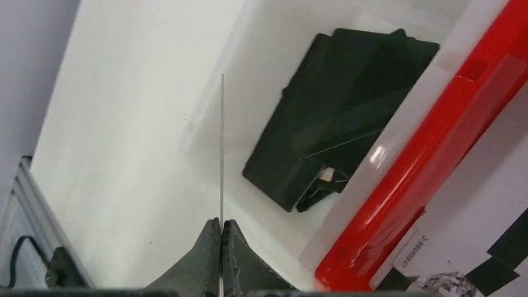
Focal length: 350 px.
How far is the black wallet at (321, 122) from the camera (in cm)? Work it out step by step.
True size ~ 12.7 cm
Edges: (270, 198), (383, 33)
Size in pixels = sqrt((383 - 270)**2 + (198 - 33)**2) = 200 px
Distance from the camera = focal length * true size / size in pixels = 350 * 12.7 / 200 = 22.2 cm
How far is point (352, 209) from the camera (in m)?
0.16
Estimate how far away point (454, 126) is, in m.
0.14
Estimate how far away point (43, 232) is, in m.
0.55
